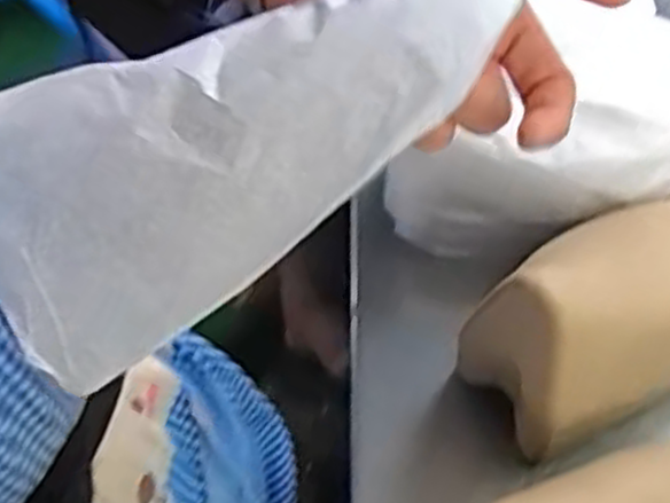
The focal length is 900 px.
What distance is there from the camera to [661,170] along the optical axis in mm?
514

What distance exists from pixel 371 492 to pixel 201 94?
0.358 meters

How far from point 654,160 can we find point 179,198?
0.357 meters

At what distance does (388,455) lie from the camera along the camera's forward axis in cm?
55.0

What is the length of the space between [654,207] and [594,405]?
0.402ft

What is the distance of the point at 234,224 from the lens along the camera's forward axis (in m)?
0.235

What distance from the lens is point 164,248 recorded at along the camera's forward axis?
237mm

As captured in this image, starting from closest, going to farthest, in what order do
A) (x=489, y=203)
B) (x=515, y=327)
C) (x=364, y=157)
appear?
(x=364, y=157) < (x=515, y=327) < (x=489, y=203)

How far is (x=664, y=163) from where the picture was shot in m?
0.513

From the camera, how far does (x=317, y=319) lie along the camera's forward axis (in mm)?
875

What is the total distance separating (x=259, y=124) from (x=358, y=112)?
0.086ft

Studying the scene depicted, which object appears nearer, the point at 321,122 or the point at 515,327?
the point at 321,122

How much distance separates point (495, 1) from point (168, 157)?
101mm

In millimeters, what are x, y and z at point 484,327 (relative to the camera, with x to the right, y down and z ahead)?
(80, 41, 487)

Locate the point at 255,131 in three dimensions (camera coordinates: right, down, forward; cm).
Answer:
(-2.1, -3.1, 23.5)

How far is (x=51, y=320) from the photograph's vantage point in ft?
0.786

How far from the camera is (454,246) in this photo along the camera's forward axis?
0.596 m

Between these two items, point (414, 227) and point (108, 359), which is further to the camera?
point (414, 227)

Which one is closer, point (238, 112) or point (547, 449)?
point (238, 112)

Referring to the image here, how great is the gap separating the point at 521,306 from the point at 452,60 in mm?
226

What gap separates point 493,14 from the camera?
0.817 ft

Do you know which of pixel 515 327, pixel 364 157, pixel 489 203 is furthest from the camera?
pixel 489 203

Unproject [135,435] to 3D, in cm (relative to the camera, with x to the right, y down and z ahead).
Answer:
(-8.5, 7.9, 39.2)
